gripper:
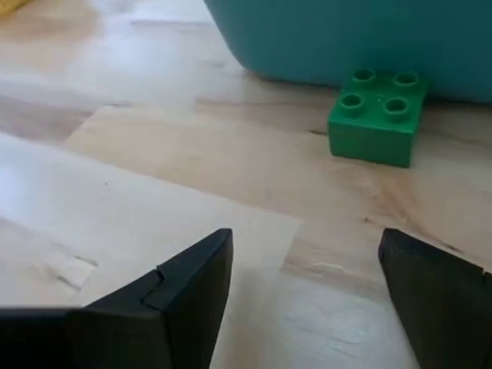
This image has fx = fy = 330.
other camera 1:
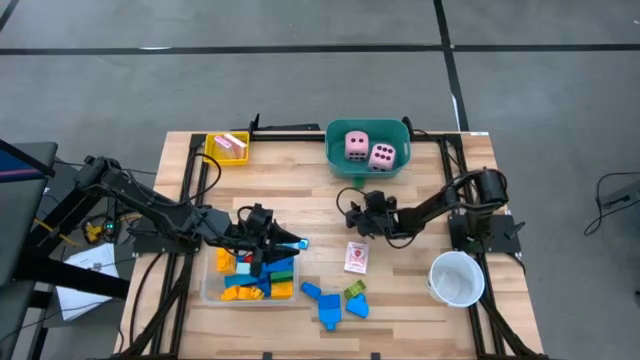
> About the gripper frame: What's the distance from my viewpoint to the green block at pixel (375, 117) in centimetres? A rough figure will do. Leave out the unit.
13
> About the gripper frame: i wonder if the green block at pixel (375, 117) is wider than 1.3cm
yes
